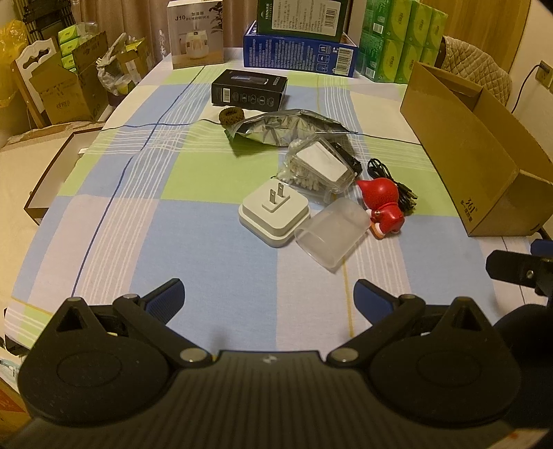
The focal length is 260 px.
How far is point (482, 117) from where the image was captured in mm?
421

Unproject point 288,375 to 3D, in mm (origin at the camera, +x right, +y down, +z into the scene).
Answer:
(4, 37, 53)

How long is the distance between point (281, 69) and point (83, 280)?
0.599 m

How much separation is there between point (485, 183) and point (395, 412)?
13.63 inches

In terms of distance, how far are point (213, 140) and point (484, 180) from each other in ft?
1.309

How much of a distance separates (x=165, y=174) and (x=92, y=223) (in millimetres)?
121

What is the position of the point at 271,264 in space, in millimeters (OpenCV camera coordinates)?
(1, 46, 259)

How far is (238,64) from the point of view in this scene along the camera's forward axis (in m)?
0.573

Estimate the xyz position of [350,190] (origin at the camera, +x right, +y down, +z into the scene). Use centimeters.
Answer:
(10.7, -3.9, 33.1)

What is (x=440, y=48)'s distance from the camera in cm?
55.5

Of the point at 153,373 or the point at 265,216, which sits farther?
the point at 265,216

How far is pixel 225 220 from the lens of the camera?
0.290 m

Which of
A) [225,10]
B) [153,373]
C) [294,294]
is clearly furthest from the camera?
[225,10]

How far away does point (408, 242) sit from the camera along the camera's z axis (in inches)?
11.12

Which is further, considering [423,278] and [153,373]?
[423,278]

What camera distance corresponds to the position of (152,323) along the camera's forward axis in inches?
2.87

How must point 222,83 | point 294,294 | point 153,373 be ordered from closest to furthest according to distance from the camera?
point 153,373, point 294,294, point 222,83

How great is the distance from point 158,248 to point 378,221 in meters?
0.249

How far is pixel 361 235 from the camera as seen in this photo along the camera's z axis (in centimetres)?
26.7

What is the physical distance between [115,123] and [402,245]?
1.705ft

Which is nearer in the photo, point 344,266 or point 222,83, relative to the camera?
point 344,266

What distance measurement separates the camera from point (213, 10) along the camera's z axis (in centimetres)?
44.8

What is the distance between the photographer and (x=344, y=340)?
21.3 centimetres
